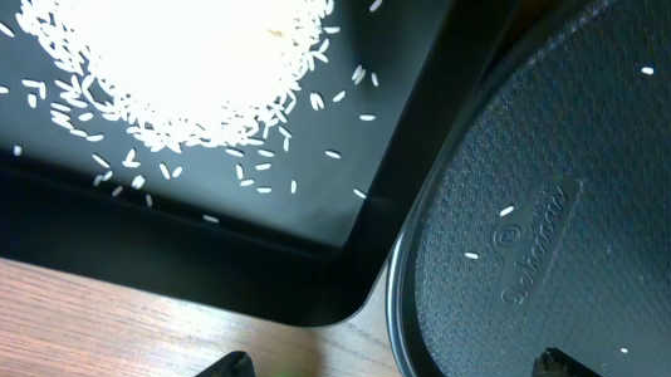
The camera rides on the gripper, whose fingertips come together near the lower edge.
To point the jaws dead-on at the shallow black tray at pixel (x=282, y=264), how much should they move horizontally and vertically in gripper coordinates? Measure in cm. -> 5.5 left; 3.3 down
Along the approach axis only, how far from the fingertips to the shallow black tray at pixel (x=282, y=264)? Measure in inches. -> 4.0
